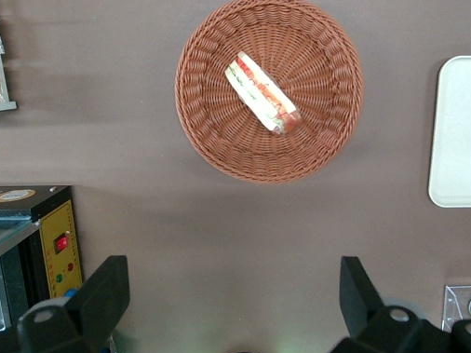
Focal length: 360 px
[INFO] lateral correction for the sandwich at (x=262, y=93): right
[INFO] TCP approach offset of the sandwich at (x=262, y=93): 37 centimetres
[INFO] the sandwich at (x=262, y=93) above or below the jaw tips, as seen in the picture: above
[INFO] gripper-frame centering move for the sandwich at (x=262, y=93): 1 centimetre right; 7 centimetres up
